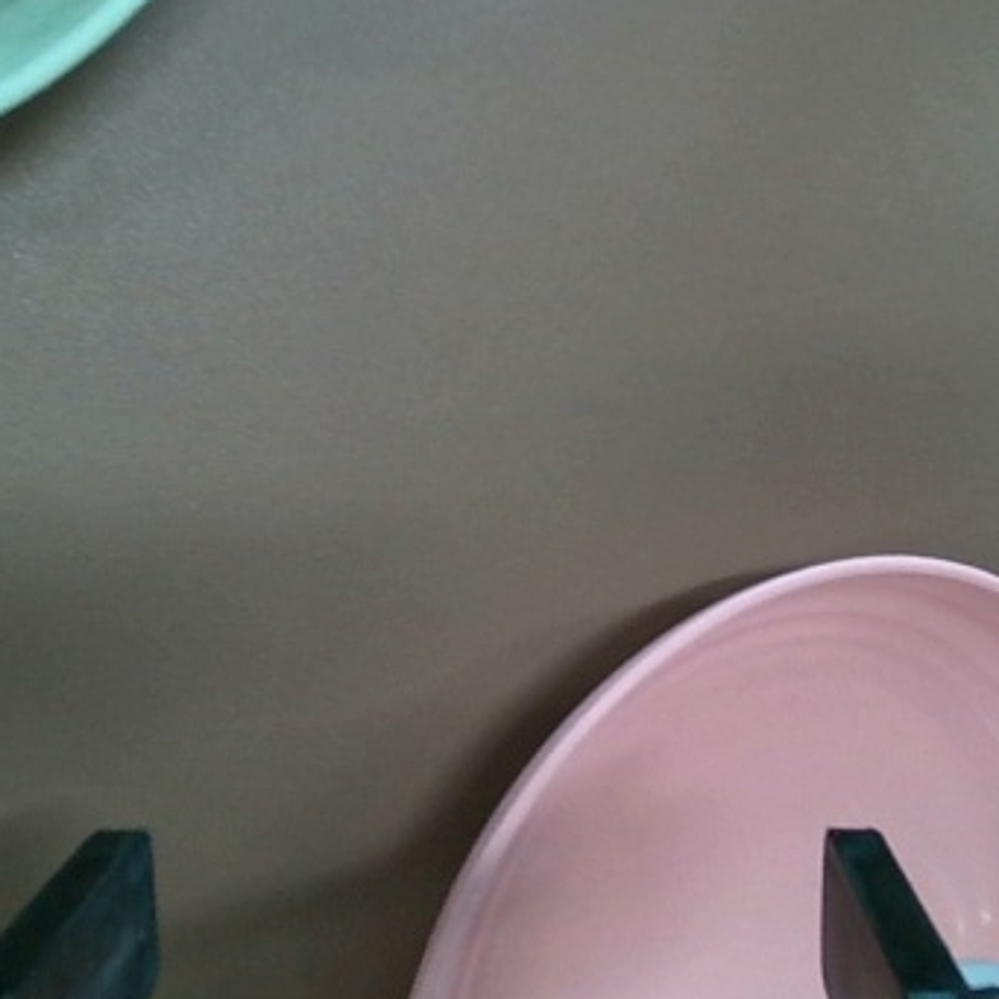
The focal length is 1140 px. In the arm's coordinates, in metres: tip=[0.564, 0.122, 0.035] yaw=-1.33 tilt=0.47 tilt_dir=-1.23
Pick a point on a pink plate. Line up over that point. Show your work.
Pink plate: pixel (622, 968)
Spot straight below the gripper: (397, 766)
Error right in the picture ≈ 0.044 m
Error up in the picture ≈ -0.048 m
Picture right, in the arm's axes = (cos(yaw), sin(yaw)) = (cos(-1.33), sin(-1.33)) = (0.238, -0.971)
Picture up, in the arm's axes = (-sin(yaw), cos(yaw)) = (0.971, 0.238)
Move = error right × picture right + error up × picture up = 0.044 × (0.238, -0.971) + (-0.048) × (0.971, 0.238) = (-0.036, -0.054) m
Goal = tip + move = (0.564, 0.122) + (-0.036, -0.054) = (0.528, 0.068) m
Length of the move = √((-0.036)² + (-0.054)²) = 0.065 m
Lined up before moving (within 0.02 m)? 0.065 ≥ 0.02, so no
